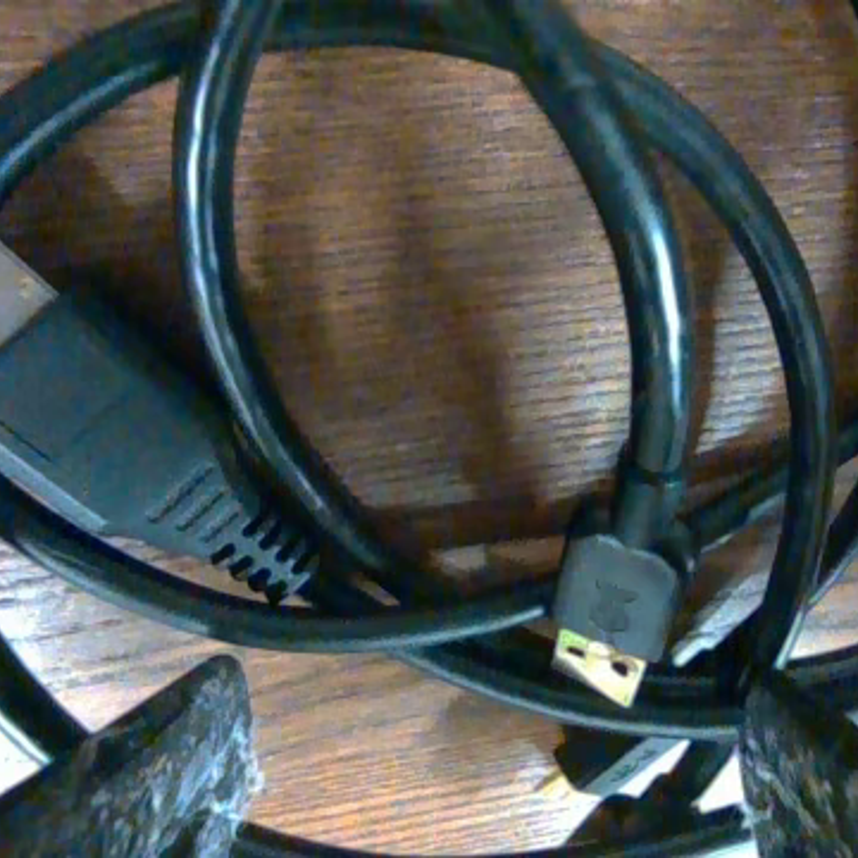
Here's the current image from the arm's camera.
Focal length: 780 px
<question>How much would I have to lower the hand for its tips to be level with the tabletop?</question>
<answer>2.4 cm</answer>
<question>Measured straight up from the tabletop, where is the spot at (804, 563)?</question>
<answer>2.0 cm</answer>
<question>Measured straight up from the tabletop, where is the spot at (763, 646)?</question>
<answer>1.9 cm</answer>
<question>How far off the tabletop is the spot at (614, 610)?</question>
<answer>2.0 cm</answer>
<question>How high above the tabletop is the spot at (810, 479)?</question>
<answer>1.9 cm</answer>
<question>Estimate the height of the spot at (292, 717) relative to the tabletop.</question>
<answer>0.0 cm</answer>
